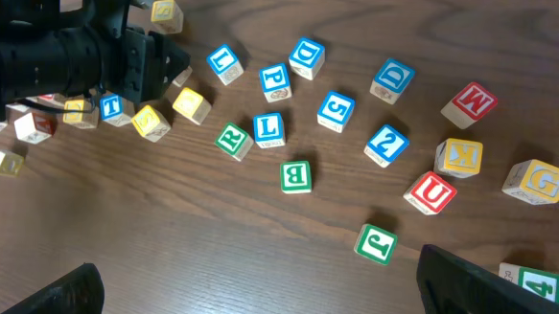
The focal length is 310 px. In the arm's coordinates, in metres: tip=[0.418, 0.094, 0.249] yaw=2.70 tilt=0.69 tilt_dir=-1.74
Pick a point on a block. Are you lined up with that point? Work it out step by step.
Block: at (532, 181)
Going straight down, the gripper lands at: (301, 253)
Gap right in the image ≈ 0.207 m
Gap up in the image ≈ 0.065 m
Image right, in the arm's axes = (cos(yaw), sin(yaw)) = (cos(2.70), sin(2.70)) = (-0.904, 0.427)
Image up, in the arm's axes = (-sin(yaw), cos(yaw)) = (-0.427, -0.904)
Move = gap right × image right + gap up × image up = 0.207 × (-0.904, 0.427) + 0.065 × (-0.427, -0.904) = (-0.215, 0.030) m
New position = tip + move = (0.418, 0.094) + (-0.215, 0.030) = (0.203, 0.124) m
Distance to move = √((-0.215)² + 0.030²) = 0.217 m
Lined up (within 0.02 m)? 0.217 ≥ 0.02, so no
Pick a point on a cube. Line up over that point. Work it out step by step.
Cube: at (470, 105)
Going straight down, the gripper lands at: (301, 253)
Gap right in the image ≈ 0.166 m
Gap up in the image ≈ 0.139 m
Image right, in the arm's axes = (cos(yaw), sin(yaw)) = (cos(2.70), sin(2.70)) = (-0.904, 0.427)
Image up, in the arm's axes = (-sin(yaw), cos(yaw)) = (-0.427, -0.904)
Move = gap right × image right + gap up × image up = 0.166 × (-0.904, 0.427) + 0.139 × (-0.427, -0.904) = (-0.209, -0.055) m
New position = tip + move = (0.418, 0.094) + (-0.209, -0.055) = (0.209, 0.039) m
Distance to move = √((-0.209)² + (-0.055)²) = 0.216 m
Lined up to begin with (within 0.02 m)? 0.216 ≥ 0.02, so no
